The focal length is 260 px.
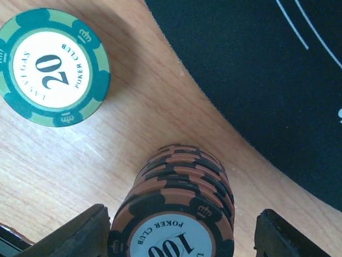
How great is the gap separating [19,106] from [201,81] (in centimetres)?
7.0

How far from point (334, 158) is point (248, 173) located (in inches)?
1.65

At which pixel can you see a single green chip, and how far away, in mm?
[51, 68], 90 mm

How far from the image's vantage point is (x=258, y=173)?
12.2cm

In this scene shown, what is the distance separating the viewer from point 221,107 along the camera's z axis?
11.3cm

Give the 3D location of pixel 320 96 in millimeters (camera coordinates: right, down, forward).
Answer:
(68, -15, 112)

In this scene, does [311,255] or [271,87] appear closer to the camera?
[311,255]

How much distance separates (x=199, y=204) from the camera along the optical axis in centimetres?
7.5

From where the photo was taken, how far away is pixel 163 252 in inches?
3.10

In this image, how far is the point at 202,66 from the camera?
0.109 m

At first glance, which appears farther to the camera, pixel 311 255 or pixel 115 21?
pixel 115 21

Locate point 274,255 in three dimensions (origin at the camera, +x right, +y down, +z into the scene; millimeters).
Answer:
(31, 39, 75)

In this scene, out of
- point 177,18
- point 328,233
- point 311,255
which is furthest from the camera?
point 328,233

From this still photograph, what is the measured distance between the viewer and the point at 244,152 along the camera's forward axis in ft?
0.391

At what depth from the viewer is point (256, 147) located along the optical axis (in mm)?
117

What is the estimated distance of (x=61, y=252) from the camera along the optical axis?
6.4 centimetres

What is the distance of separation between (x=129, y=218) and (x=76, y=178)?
0.055 m

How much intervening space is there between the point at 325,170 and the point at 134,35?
10.9cm
